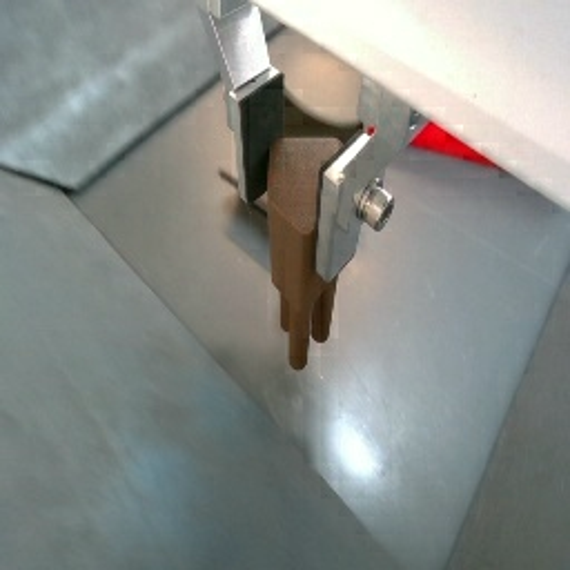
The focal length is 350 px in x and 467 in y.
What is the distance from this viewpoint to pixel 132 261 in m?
0.393

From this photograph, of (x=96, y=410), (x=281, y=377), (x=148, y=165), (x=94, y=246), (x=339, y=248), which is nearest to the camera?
(x=339, y=248)

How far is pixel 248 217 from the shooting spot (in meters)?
0.408

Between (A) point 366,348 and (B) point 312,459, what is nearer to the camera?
(B) point 312,459

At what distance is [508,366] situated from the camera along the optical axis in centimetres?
29.7

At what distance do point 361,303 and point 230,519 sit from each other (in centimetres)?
19.8

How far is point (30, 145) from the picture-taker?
0.435 meters

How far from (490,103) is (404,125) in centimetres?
3.3

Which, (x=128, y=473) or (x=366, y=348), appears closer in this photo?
(x=128, y=473)

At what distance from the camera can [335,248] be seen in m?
0.121

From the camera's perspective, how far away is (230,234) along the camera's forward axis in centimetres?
39.7

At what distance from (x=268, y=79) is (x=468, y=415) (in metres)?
0.260

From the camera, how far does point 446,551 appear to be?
0.794ft

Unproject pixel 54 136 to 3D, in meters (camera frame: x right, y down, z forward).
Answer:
(-0.291, -0.144, 0.447)

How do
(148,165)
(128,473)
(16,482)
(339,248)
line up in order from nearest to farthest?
1. (339,248)
2. (16,482)
3. (128,473)
4. (148,165)

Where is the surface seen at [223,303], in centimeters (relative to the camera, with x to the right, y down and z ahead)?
(-5.6, 1.5, 35.5)

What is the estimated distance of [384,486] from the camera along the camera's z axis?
26.4 centimetres

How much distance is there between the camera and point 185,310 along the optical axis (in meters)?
0.356

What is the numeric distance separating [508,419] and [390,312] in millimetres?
113

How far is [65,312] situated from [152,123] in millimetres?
300

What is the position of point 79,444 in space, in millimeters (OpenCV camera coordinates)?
(-112, 67, 193)

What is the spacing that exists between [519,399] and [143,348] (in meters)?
0.302

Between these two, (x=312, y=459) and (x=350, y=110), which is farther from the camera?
(x=350, y=110)
